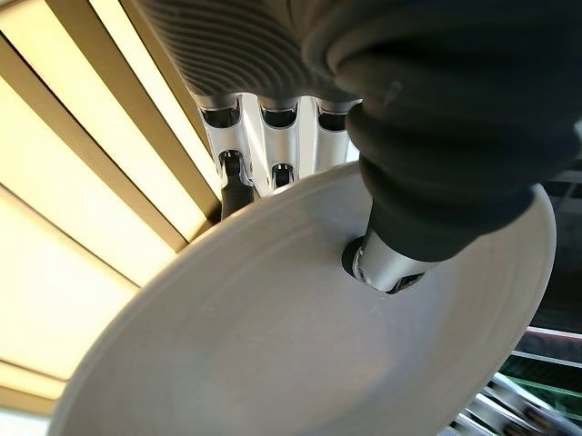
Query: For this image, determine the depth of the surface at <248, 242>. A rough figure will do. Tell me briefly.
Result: Looking through the camera, the surface at <248, 242> is about 87 mm away.
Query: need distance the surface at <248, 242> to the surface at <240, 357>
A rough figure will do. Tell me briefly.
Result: The estimated distance from the surface at <240, 357> to the surface at <248, 242> is 66 mm.
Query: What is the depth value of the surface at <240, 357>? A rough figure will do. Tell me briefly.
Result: Measured from the camera, the surface at <240, 357> is 126 mm away.
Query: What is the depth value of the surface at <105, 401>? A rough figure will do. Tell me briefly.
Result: From the viewpoint of this photo, the surface at <105, 401> is 88 mm away.
